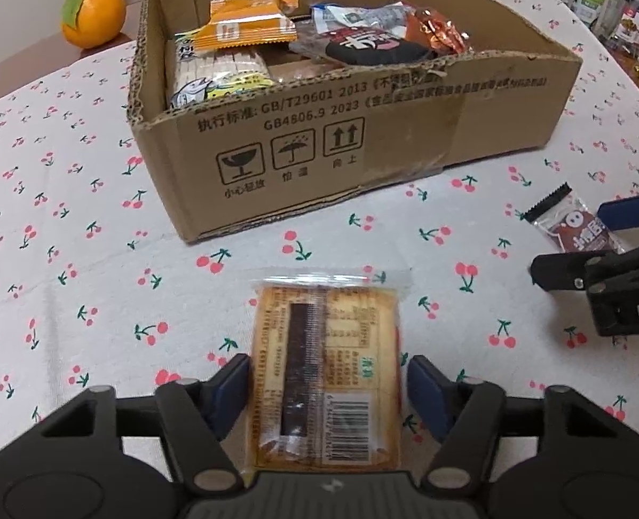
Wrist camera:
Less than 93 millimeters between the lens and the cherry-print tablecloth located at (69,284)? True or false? false
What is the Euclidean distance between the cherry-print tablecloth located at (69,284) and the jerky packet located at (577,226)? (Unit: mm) roughly 291 millimeters
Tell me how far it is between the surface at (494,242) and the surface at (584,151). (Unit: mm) roughly 139 millimeters
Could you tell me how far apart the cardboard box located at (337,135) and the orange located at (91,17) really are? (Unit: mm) roughly 363 millimeters
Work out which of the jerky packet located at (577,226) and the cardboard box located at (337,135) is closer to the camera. the cardboard box
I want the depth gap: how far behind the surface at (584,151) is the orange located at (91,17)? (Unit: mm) roughly 74 millimeters
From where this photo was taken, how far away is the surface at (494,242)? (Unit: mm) roughly 199 millimeters
